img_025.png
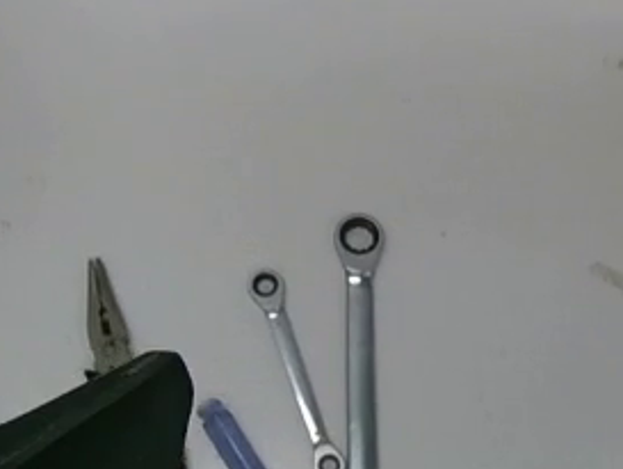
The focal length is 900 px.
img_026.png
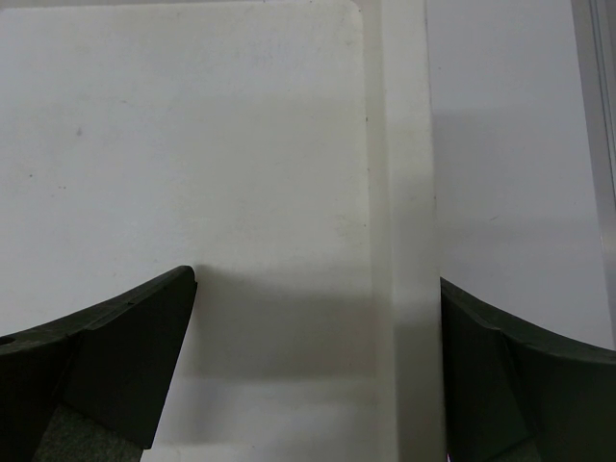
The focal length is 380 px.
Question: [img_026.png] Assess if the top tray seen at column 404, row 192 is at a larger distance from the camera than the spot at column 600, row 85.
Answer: No

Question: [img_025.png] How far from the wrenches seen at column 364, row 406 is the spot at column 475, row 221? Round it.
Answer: Close to 6 inches.

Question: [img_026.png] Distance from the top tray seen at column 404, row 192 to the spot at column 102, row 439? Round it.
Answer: Somewhere around 4 inches.

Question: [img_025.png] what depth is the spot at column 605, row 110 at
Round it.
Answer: Roughly 25 inches from the viewpoint.

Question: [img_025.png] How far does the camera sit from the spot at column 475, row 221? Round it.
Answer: Somewhere near 24 inches.

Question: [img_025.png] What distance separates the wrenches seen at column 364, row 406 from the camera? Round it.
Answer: The camera is 22 inches from the wrenches seen at column 364, row 406.

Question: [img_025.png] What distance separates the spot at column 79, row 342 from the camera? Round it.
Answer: 22 inches, roughly.

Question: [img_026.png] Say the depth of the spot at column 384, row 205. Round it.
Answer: I'd estimate 5 inches.

